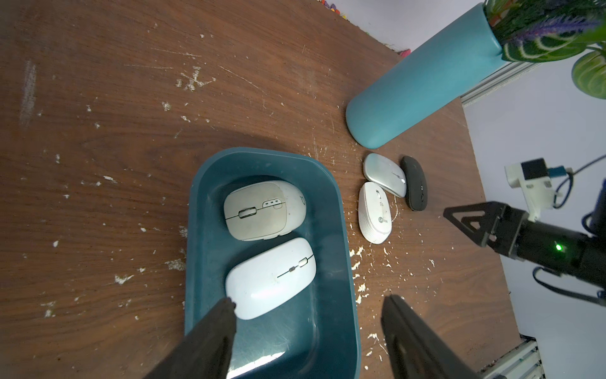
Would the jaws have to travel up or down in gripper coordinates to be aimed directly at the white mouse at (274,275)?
down

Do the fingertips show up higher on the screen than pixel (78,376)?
yes

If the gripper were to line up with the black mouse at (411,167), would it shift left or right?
right

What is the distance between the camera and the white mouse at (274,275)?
22.8cm

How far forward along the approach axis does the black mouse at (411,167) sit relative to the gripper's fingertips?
34.0cm

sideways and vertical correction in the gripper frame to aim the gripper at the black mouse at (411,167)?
21.5cm to the right, 7.5cm down

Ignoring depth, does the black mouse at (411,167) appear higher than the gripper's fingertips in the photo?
yes

